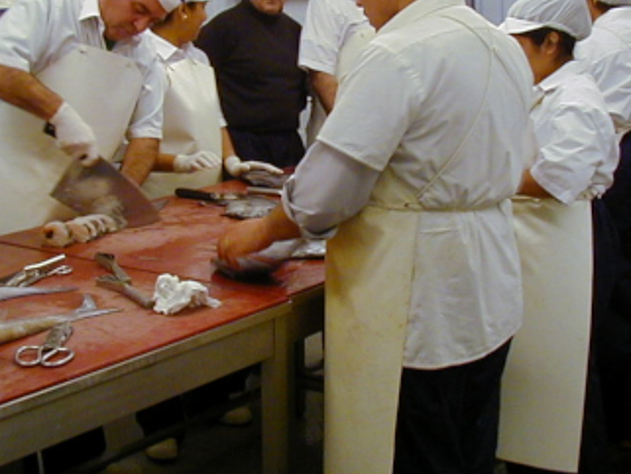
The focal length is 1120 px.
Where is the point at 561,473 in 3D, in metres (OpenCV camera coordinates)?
(0.69, 0.66, 3.23)

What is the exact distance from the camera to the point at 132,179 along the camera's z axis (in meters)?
3.62

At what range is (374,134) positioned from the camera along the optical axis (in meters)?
2.28

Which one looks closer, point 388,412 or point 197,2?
point 388,412

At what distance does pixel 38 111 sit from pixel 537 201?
147 cm

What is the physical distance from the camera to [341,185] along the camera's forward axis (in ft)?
7.64

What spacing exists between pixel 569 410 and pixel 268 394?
0.95m

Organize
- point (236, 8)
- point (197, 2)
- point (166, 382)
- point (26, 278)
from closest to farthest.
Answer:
1. point (166, 382)
2. point (26, 278)
3. point (197, 2)
4. point (236, 8)

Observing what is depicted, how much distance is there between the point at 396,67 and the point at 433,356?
63cm

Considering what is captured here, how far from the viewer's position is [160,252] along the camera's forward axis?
2954mm

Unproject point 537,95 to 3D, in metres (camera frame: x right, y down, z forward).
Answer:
(0.62, -0.40, 3.14)

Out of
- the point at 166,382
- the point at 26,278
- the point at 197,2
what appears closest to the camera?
the point at 166,382

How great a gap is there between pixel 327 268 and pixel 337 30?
2.42 meters

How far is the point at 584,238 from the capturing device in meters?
3.16

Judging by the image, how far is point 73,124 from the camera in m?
3.23

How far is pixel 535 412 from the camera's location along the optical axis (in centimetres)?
316

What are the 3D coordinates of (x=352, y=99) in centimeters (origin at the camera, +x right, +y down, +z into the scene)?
(8, -28, 230)

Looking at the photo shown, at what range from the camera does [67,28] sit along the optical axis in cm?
340

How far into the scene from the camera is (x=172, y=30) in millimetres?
3896

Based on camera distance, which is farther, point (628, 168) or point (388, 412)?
point (628, 168)

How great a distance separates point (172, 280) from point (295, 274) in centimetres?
42

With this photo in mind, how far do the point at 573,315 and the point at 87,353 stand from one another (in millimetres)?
1495
